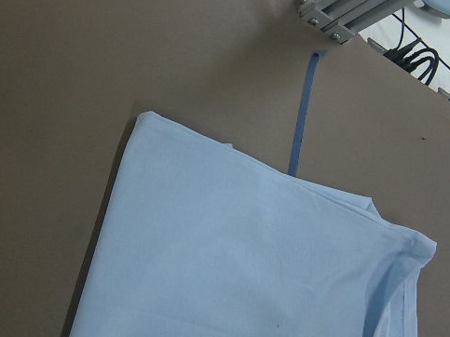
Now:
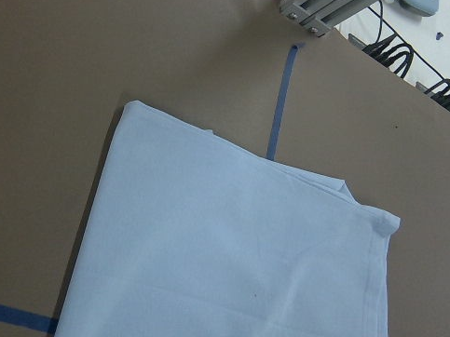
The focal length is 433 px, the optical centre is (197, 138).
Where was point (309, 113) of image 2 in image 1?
[332, 124]
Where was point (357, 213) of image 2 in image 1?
[386, 234]
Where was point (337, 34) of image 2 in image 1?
[360, 41]
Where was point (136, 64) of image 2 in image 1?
[148, 75]
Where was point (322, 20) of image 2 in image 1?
[346, 25]
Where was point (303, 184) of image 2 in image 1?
[327, 203]
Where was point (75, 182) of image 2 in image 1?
[82, 207]
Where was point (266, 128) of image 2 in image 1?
[288, 141]
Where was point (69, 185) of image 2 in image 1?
[75, 210]
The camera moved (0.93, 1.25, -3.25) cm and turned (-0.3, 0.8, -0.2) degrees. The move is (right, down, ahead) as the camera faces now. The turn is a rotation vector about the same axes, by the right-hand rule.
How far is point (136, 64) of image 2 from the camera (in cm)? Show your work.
Match in image 1: (148, 75)
Lens distortion: small
Corrected for the turn = (148, 75) rotated by (0.3, -0.8, 0.2) degrees = (142, 72)
Parallax in y = 72 - 64 = 8 px, too small to triangulate
Depth by eye ≈ 39.8 cm
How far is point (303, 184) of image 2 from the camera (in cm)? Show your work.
Match in image 1: (327, 203)
Lens distortion: small
Corrected for the turn = (327, 203) rotated by (0.3, -0.8, 0.2) degrees = (320, 201)
Parallax in x = 320 - 303 = 17 px
Pixels from centre = 320 - 197 = 123 px
Depth = (focal length · move right - pixels from centre · move ahead) / parallax = (433 · 0.93 - 123 · (-3.25)) / 17 = (402.69 - (-399.75)) / 17 = 802.44 / 17 = 47.2 cm
